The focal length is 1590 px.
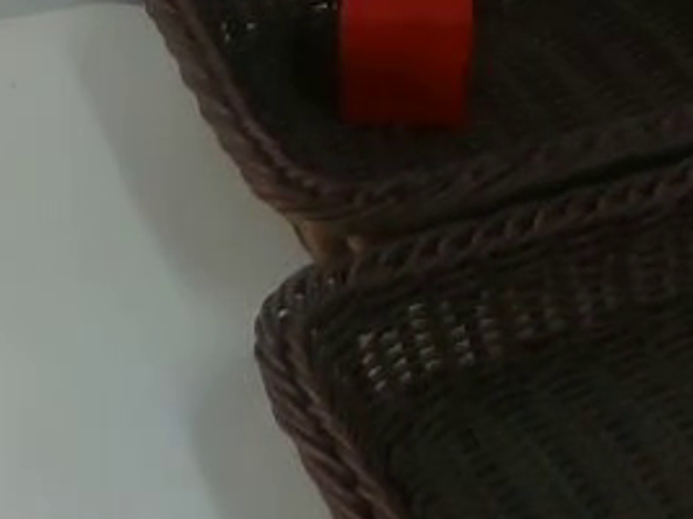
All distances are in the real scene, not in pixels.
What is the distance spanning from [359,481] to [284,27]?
270mm

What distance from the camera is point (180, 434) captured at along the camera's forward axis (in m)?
0.542

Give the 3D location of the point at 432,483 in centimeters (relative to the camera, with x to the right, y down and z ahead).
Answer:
(2.8, 7.3, 51.1)

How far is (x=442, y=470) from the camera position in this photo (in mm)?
516

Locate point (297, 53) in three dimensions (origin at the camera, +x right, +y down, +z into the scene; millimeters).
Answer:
(-20, -85, 663)

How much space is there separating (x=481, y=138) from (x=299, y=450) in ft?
0.678

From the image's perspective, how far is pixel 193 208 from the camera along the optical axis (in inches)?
24.44

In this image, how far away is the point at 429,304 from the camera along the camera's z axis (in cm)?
52.3

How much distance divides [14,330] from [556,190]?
200 mm

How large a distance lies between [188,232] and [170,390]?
79mm

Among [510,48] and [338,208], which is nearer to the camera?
[338,208]

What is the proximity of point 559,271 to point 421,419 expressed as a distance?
0.069 meters

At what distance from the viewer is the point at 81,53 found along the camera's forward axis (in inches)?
27.06

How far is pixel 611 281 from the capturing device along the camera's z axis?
1.801ft

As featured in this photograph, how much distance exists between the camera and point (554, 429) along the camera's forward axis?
0.530 m

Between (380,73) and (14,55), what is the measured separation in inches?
6.77

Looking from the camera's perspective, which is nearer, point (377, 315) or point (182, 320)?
point (377, 315)

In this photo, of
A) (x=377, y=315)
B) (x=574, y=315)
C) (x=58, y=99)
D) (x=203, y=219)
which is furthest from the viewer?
(x=58, y=99)

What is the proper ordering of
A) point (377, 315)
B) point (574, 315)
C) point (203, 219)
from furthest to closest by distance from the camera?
point (203, 219), point (574, 315), point (377, 315)

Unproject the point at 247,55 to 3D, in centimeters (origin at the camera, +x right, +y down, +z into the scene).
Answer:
(-4.0, -8.3, 65.7)

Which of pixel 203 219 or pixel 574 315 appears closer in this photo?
pixel 574 315

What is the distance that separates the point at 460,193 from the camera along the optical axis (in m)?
0.527

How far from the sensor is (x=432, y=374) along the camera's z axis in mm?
535
